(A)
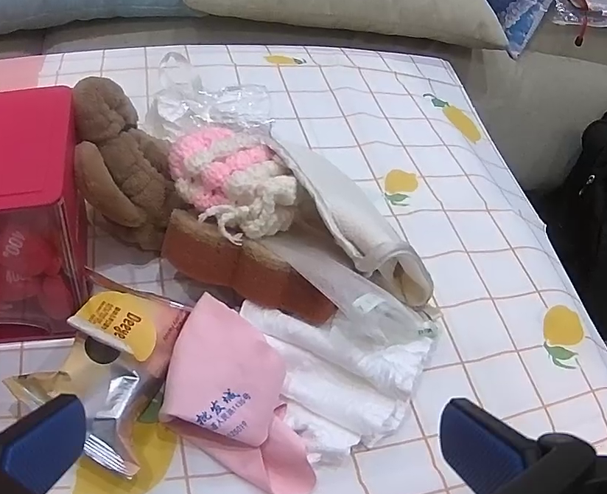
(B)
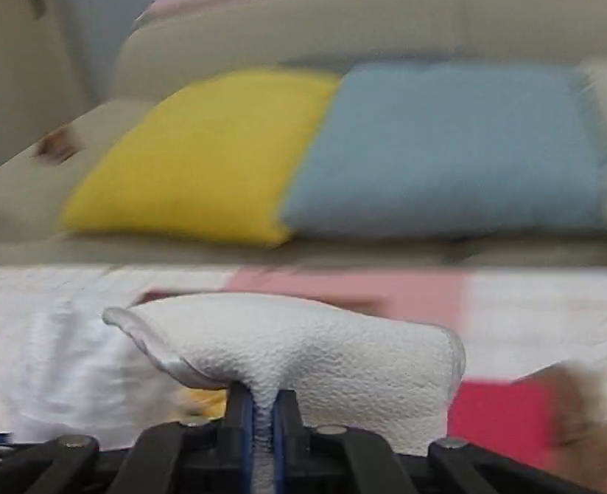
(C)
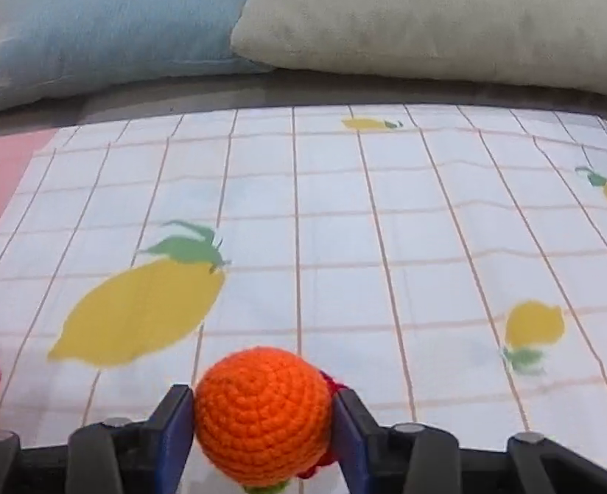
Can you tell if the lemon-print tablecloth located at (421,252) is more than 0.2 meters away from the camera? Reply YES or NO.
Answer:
YES
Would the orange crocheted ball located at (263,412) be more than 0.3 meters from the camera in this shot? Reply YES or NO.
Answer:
NO
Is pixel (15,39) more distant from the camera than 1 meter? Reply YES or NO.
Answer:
NO
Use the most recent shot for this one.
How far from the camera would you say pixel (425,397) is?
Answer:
About 0.236 meters
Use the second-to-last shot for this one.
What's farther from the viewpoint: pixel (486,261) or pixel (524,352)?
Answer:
Pixel (486,261)
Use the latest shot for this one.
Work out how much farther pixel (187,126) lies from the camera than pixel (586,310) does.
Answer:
About 0.178 meters
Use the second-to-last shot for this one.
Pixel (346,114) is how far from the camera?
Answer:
About 0.801 meters
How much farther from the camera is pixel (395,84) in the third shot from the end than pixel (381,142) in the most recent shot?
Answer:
0.221 meters
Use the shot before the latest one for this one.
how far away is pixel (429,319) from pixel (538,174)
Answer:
About 0.222 meters
